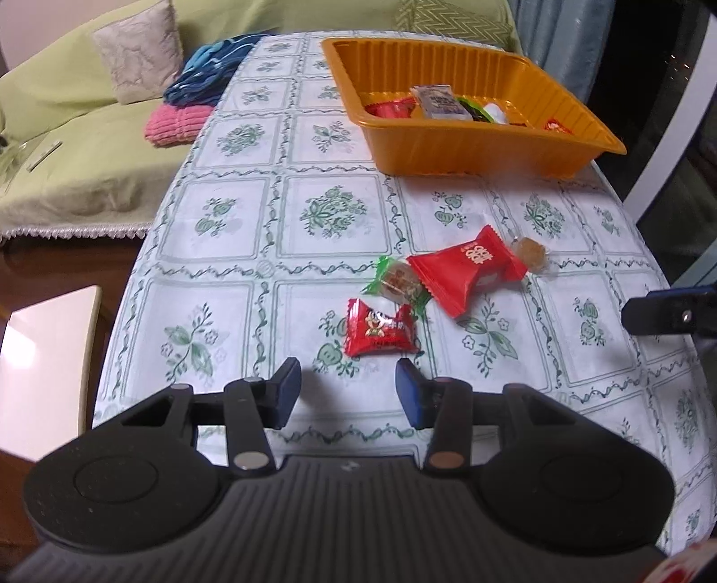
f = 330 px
d(the green-wrapped candy @ x=397, y=279, the pink cushion @ x=178, y=125): 37.2 inches
the orange tray @ x=493, y=149 distance to camera: 9.2 inches
sensor-to-pink cushion @ x=178, y=125 distance: 32.0 inches
the small red candy @ x=379, y=328 range from camera: 6.8 inches
depth to the point at x=466, y=276: 7.0 inches
